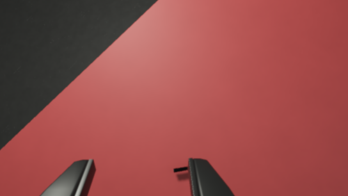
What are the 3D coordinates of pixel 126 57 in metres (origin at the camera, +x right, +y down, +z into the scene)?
(-0.104, -0.089, 0.463)

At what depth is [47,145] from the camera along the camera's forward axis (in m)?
0.425

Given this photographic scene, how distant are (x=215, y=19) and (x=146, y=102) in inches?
9.30

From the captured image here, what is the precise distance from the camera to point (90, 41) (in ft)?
5.355

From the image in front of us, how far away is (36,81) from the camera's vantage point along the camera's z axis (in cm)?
158.5

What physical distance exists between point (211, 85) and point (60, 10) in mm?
1835

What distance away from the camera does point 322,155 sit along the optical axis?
36.4 cm

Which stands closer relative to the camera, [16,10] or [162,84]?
[162,84]

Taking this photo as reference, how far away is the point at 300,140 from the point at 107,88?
38.0 cm

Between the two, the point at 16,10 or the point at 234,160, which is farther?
the point at 16,10

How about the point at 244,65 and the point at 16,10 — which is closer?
the point at 244,65

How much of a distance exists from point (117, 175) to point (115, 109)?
0.129 metres

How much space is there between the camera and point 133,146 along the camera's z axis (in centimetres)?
40.5

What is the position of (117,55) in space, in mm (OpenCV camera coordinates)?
(-124, -94, 467)

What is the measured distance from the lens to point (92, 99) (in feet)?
1.454

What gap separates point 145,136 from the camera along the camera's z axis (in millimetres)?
408

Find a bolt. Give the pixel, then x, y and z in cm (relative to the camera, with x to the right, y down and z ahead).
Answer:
[179,169], at (1.0, 12.4, 37.1)

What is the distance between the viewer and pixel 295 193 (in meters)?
0.353
